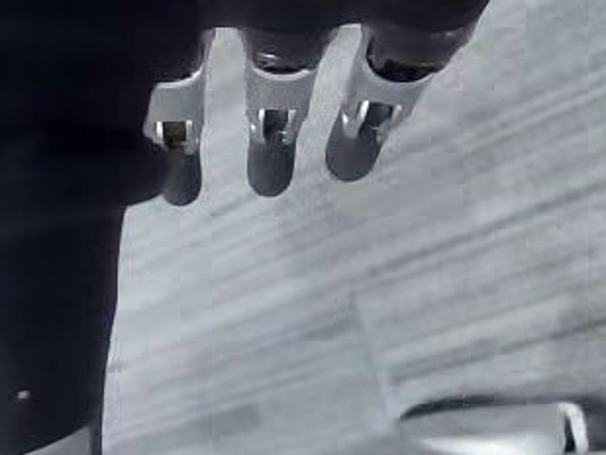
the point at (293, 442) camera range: 597 millimeters
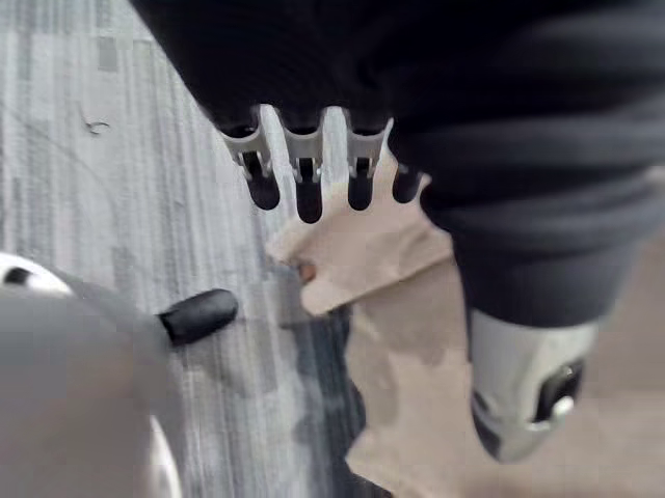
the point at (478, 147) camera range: 57 millimeters
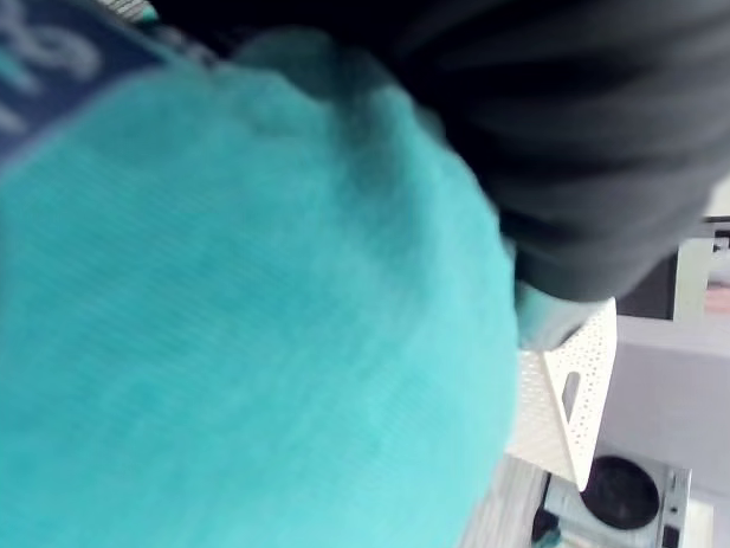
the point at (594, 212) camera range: 63 millimeters
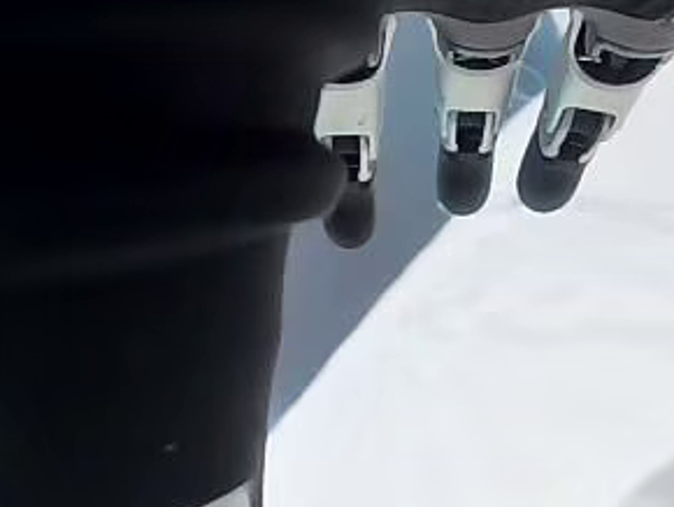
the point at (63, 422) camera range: 54 millimeters
